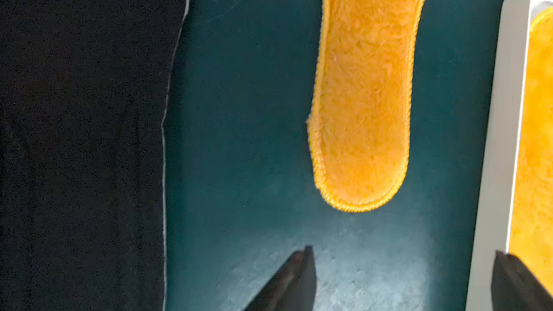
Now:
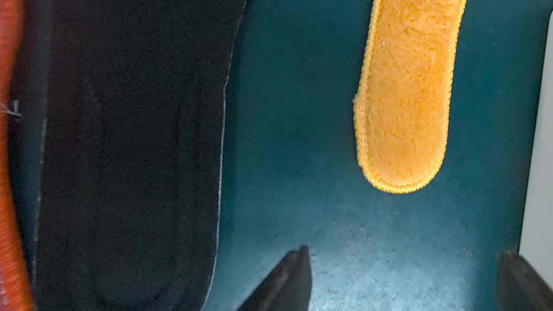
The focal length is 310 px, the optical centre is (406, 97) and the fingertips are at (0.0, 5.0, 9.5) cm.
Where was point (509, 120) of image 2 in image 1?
[472, 125]
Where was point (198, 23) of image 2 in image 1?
[129, 57]
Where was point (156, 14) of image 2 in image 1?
[81, 52]
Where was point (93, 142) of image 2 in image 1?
[20, 193]
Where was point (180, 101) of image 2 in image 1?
[115, 139]
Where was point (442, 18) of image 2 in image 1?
[397, 28]
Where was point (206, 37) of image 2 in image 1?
[140, 70]
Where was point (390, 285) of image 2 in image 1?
[357, 305]
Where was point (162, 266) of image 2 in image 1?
out of view
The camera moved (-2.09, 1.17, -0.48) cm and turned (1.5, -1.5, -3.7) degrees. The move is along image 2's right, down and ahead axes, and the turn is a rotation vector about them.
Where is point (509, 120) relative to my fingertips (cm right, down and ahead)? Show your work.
Match in image 1: (472, 125)
Lens distortion: small
Without the rotation = (472, 125) rotated by (-1.5, 1.5, 3.7) degrees = (479, 138)
Parallax in x = 479 - 509 = -30 px
Pixels from centre = 479 - 406 = 73 px
Depth = (focal length * move right - pixels from centre * move ahead) / parallax = (310 * (-2.09) - 73 * (-0.48)) / (-30) = (-647.9 - (-35.04)) / (-30) = -612.86 / (-30) = 20.4 cm
Right of the camera = (x - centre x) * depth / focal length = (509 - 406) * 20.4 / 310 = 6.8 cm
Down from the camera = (y - centre y) * depth / focal length = (120 - 97) * 20.4 / 310 = 1.5 cm
Offset = (right, down, depth) - fingertips = (6.8, 1.5, 20.4) - (0.0, 5.0, 9.5) = (6.8, -3.5, 10.9) cm
Would closing now pinch that exact spot? no
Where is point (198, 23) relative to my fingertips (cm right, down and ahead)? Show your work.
Match in image 1: (129, 57)
Lens distortion: small
Without the rotation = (129, 57) rotated by (-1.5, 1.5, 3.7) degrees = (147, 49)
Parallax in x = 147 - 198 = -51 px
Pixels from centre = 147 - 406 = -259 px
Depth = (focal length * move right - pixels from centre * move ahead) / parallax = (310 * (-2.09) - (-259) * (-0.48)) / (-51) = (-647.9 - 124.32) / (-51) = -772.22 / (-51) = 15.1 cm
Right of the camera ≈ -10.1 cm
Down from the camera ≈ -3.4 cm
Offset = (right, down, depth) - fingertips = (-10.1, -3.4, 15.1) - (0.0, 5.0, 9.5) = (-10.1, -8.4, 5.6) cm
Would closing now pinch that exact spot? no
